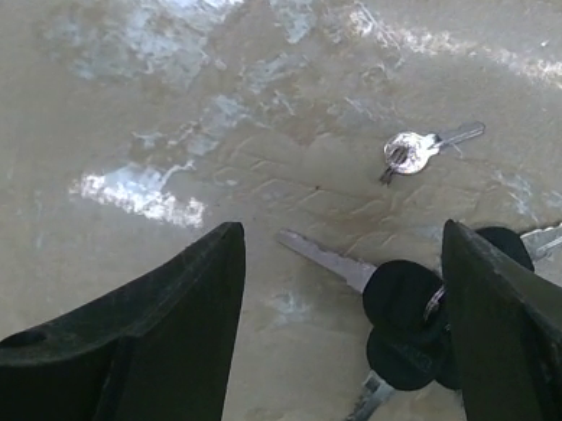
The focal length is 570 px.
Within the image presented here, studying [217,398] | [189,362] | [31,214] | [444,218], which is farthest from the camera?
[31,214]

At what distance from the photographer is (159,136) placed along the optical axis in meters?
0.20

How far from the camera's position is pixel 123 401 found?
77mm

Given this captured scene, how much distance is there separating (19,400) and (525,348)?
0.07 m

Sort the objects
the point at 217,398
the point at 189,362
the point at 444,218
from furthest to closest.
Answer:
the point at 444,218 > the point at 217,398 > the point at 189,362

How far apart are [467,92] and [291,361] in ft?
0.37

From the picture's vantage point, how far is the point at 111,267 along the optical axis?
0.704 ft

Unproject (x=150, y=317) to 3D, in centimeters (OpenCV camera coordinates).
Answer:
(-1.9, 1.6, 8.9)

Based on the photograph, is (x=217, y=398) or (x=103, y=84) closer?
(x=217, y=398)

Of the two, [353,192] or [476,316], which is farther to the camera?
[353,192]

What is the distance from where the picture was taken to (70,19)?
20.0 centimetres

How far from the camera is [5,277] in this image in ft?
0.73

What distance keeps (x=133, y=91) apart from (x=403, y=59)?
9.4 centimetres

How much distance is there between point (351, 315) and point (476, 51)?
101 mm

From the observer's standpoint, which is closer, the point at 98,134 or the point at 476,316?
the point at 476,316

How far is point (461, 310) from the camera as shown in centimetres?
12.9

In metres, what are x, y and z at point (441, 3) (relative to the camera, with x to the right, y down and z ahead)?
(0.053, -0.069, 0.180)

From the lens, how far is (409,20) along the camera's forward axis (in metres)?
0.18

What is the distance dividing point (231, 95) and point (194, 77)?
1.4cm

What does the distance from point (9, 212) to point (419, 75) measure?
15.4cm

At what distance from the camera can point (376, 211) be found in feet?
0.64

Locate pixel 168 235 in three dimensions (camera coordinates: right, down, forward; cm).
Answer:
(-4.0, 0.9, 20.9)

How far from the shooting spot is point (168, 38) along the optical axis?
19.6 cm
